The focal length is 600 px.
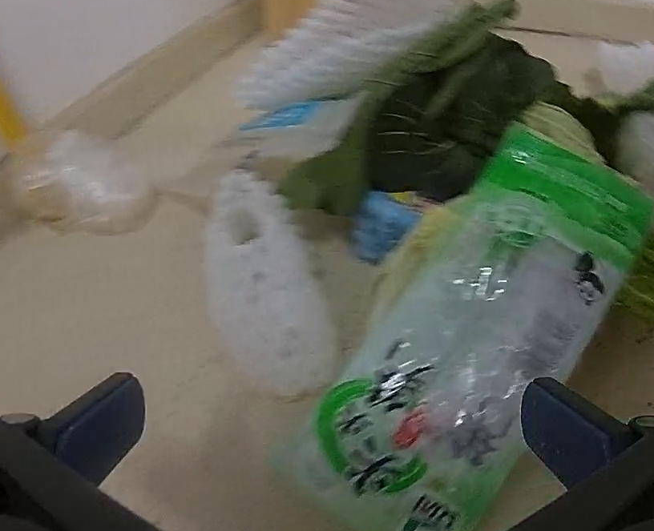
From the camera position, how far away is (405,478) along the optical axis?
19.4 centimetres

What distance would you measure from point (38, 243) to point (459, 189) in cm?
27.1

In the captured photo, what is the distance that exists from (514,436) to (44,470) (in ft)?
0.536

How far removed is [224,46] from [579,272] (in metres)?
0.457

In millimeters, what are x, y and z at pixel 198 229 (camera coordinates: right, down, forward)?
(-76, -21, 348)

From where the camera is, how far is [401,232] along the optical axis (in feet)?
0.885

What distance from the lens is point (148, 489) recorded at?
0.222 metres

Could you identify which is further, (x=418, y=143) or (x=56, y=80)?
(x=56, y=80)

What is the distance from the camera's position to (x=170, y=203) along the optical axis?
37.5 cm

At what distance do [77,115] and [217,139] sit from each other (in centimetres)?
11.3

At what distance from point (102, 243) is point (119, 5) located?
224 mm

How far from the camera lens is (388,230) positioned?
27.7 centimetres

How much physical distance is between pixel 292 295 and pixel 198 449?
76 millimetres

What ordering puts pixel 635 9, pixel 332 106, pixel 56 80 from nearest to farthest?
pixel 332 106 → pixel 56 80 → pixel 635 9

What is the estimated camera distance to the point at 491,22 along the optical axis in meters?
0.238

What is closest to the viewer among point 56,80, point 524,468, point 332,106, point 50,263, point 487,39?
point 524,468

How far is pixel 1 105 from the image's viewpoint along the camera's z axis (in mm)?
340

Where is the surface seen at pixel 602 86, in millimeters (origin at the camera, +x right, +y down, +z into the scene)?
(217, -139, 420)

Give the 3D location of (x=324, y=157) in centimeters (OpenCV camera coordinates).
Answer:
(-0.1, -4.8, 26.1)

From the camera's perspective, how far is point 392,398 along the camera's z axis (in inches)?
8.05

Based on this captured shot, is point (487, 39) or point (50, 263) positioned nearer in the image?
point (487, 39)

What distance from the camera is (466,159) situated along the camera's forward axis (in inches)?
10.15
